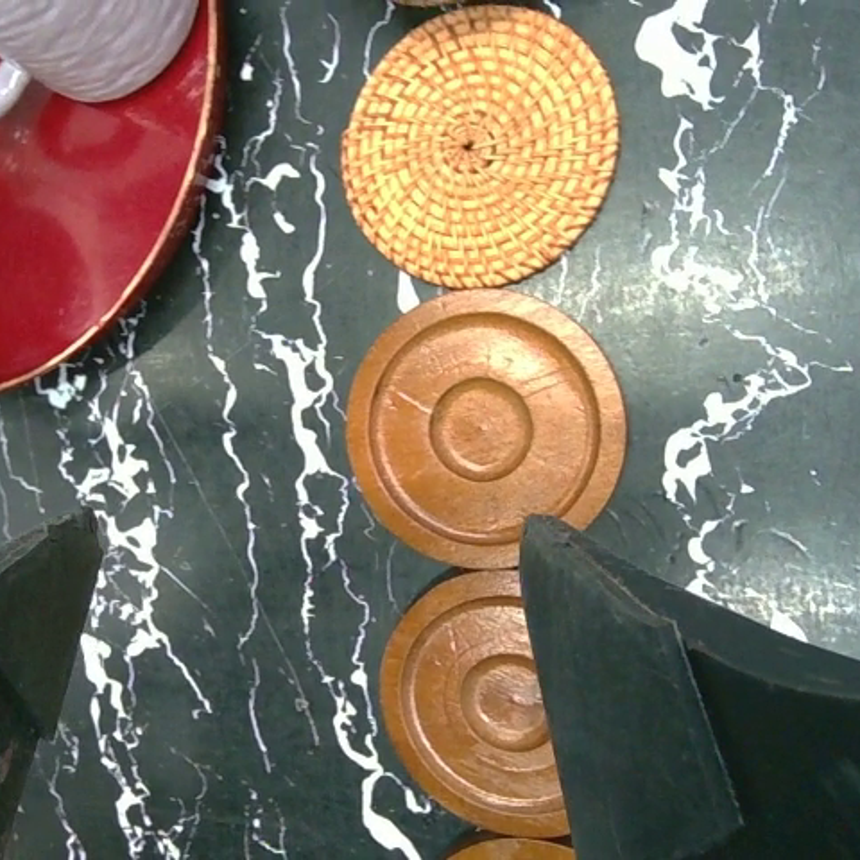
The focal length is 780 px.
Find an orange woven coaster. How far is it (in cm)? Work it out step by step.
Location: (482, 126)
Edges: (379, 249), (585, 43)
Size in pixels = sqrt((585 - 379)**2 + (249 - 43)**2) = 291 px
Actual size ~ 10.6 cm
Depth = focal length * actual size / size in pixels = 780 * 10.6 / 291 = 28.4 cm
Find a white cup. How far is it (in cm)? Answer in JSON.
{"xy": [92, 45], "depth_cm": 31.0}
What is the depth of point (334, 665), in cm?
34.4
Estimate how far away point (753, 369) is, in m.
0.277
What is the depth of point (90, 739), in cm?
39.5
